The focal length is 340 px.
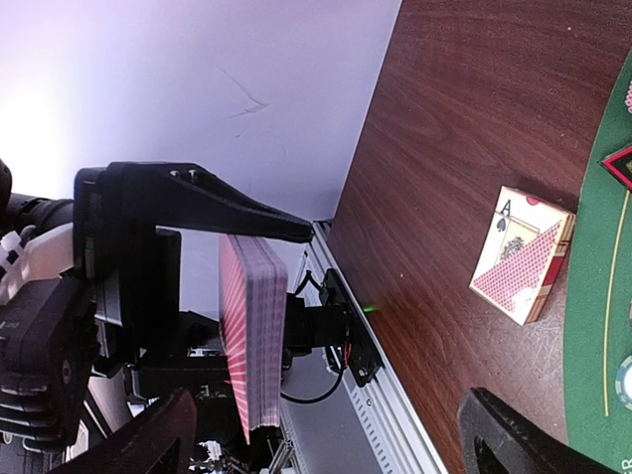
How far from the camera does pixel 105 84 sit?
0.394 m

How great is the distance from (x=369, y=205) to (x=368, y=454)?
37.1cm

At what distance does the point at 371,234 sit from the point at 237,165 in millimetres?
246

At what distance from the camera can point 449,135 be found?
12.57 inches

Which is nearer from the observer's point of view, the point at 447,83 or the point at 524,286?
the point at 524,286

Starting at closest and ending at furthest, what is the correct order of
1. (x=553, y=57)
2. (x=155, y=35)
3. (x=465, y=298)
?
1. (x=553, y=57)
2. (x=465, y=298)
3. (x=155, y=35)

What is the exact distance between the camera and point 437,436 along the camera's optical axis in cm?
31.0

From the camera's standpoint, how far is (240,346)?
10.4 centimetres

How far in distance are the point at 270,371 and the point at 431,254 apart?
28.2cm

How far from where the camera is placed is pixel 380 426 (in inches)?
16.04

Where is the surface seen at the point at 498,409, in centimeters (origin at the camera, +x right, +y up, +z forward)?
(4.9, -4.7, 7.3)

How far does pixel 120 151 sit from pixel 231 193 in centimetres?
41.8

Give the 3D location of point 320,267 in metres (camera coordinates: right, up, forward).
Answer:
(0.008, -0.057, 0.622)

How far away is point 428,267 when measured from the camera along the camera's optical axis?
34.9 centimetres

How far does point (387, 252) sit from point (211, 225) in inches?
12.93

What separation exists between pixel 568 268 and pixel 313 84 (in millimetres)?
427

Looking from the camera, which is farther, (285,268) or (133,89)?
(133,89)

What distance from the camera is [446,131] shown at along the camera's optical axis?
323 mm

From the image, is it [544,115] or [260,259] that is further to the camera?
[544,115]

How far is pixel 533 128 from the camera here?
226 millimetres

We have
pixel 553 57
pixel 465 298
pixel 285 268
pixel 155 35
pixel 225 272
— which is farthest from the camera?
pixel 155 35

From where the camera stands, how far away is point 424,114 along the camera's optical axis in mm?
355

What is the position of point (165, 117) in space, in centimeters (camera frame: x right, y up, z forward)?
(-22.9, 18.0, 45.5)
